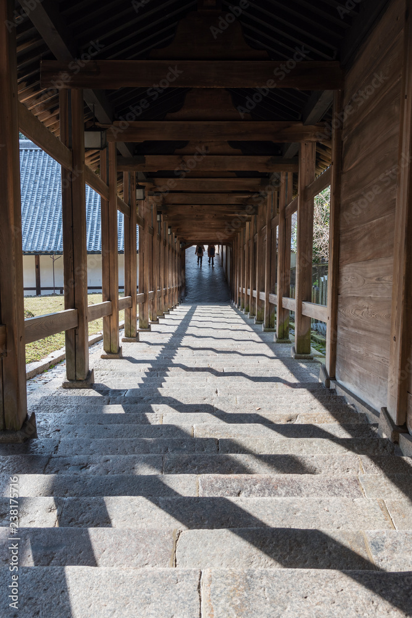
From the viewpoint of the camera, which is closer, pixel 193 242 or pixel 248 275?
pixel 248 275

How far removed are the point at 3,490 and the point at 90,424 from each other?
98 cm

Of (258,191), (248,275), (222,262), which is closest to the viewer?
(258,191)

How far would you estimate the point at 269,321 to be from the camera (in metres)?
8.59

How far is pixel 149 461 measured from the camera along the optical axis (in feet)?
7.43

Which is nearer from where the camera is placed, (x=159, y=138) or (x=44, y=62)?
(x=44, y=62)

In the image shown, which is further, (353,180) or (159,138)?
(159,138)

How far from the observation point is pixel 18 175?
262 cm

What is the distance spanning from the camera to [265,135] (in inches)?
199

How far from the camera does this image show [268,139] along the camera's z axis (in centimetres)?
507

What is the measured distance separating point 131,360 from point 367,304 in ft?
11.1

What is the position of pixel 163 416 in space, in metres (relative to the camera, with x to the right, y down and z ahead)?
(-0.31, 0.80, 3.09)

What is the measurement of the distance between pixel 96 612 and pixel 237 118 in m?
5.03

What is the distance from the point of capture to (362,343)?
3.18 meters

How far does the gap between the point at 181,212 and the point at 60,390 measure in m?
7.97

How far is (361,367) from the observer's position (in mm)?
3205

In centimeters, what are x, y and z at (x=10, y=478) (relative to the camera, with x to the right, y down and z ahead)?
(-96, 83, 205)

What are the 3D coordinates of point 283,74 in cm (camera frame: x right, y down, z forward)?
(66, -199, 355)

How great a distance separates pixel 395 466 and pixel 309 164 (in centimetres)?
420

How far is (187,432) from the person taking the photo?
276cm

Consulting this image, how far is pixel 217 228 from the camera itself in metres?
14.9

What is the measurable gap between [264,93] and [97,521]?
5.19m

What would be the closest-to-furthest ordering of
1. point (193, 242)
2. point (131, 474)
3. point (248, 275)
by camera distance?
point (131, 474) < point (248, 275) < point (193, 242)
